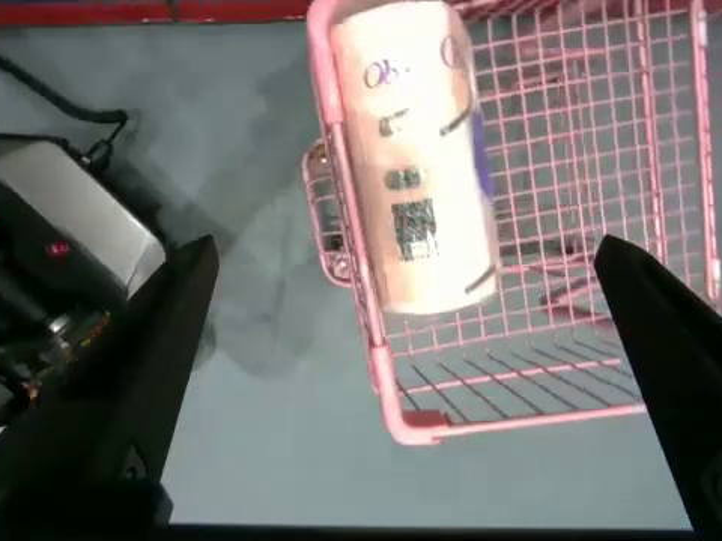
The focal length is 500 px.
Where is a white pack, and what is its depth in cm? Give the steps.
Location: (412, 166)
Endpoints: (350, 165), (474, 149)
Size in the image = sqrt((474 - 350)^2 + (165 - 149)^2) = 125 px
Physical size: about 8.9 cm
Depth = focal length * physical size / size in the image = 500 * 8.9 / 125 = 35.6 cm
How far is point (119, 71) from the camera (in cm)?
95.1
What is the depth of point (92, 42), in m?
0.937
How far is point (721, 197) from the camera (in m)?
1.209
